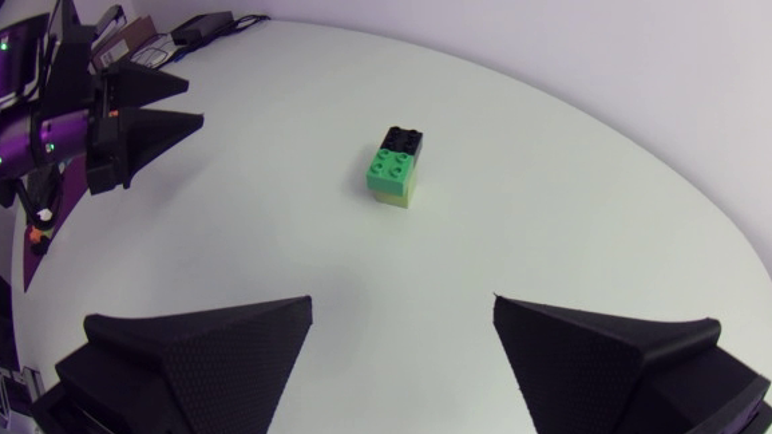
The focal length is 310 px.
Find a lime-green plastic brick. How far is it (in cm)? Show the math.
Location: (387, 174)
Opposite edges: (385, 192), (394, 151)
Apparent span = √((394 - 385)² + (192 - 151)²) = 42 px
Real span ≈ 3.6 cm
Depth = focal length · real span / apparent span = 310 · 3.6 / 42 = 26.6 cm
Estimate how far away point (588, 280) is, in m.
0.25
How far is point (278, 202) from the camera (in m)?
0.30
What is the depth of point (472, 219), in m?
0.29
